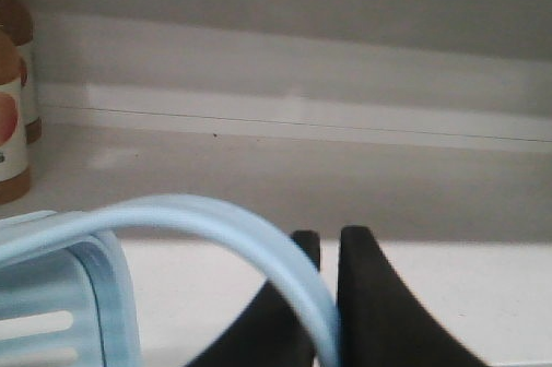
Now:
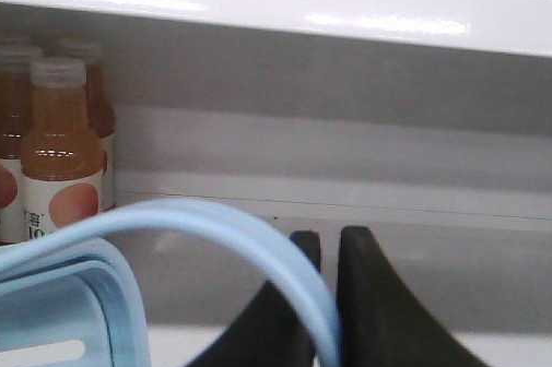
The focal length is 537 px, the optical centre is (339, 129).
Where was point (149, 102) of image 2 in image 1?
[71, 7]
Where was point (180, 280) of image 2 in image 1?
[113, 194]
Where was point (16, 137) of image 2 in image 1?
out of view
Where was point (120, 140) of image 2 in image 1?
[40, 47]
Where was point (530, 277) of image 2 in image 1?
[465, 191]
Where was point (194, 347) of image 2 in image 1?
[129, 260]
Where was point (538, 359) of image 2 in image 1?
[469, 265]
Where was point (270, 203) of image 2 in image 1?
[209, 120]
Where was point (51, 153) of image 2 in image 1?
out of view
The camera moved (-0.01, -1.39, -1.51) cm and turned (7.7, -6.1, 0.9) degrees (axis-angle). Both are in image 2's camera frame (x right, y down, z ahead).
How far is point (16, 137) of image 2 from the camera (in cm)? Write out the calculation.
Match in image 1: out of view, so can't triangulate
Estimated depth: about 46.5 cm
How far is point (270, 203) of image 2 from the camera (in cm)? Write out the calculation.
Match in image 1: (209, 120)
Lens distortion: small
Corrected for the turn = (209, 120) rotated by (-7.7, 6.1, -0.9) degrees = (268, 194)
Disparity in y = 194 - 203 = -9 px, too small to triangulate
Estimated depth: about 63.8 cm
